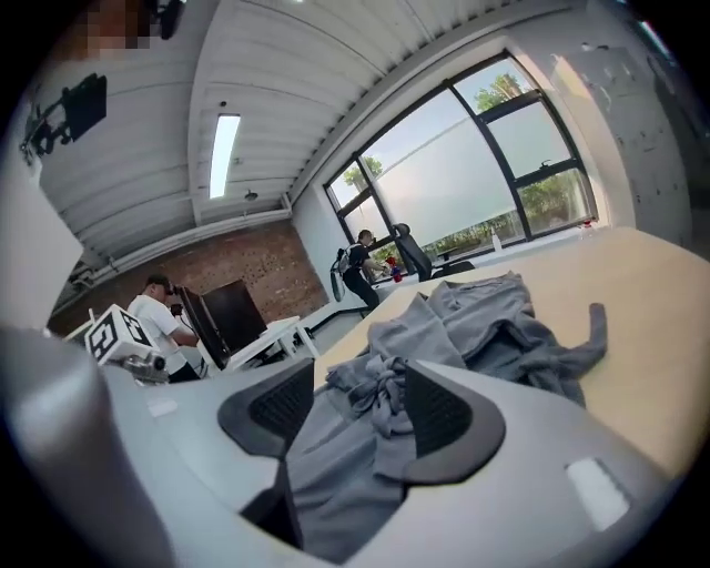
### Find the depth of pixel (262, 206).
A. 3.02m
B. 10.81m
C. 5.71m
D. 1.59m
A.

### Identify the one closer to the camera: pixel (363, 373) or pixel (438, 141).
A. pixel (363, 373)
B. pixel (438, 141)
A.

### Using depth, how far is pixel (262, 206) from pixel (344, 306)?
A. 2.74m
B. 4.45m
A.

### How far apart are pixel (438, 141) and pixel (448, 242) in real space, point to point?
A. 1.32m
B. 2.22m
A.

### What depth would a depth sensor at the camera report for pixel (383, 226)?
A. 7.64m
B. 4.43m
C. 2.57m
C.

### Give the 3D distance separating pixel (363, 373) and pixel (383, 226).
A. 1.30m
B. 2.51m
B.

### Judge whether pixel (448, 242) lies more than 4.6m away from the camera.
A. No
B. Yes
A.

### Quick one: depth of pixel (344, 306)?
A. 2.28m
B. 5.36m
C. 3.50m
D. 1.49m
C.

